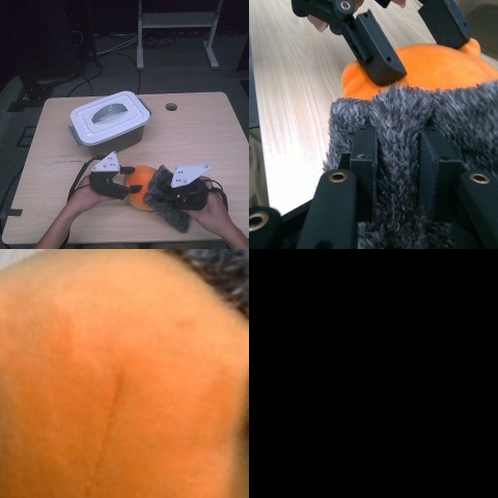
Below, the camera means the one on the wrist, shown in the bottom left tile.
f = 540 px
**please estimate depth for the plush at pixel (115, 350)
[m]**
Roughly 0.089 m.

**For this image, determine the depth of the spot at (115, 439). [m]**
Maybe 0.088 m.

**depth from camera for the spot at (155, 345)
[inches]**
Maybe 3.6 in.

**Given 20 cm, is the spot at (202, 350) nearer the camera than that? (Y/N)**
Y

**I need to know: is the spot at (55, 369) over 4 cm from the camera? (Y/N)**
Y

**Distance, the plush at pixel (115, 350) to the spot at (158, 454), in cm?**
approx 1.8 cm

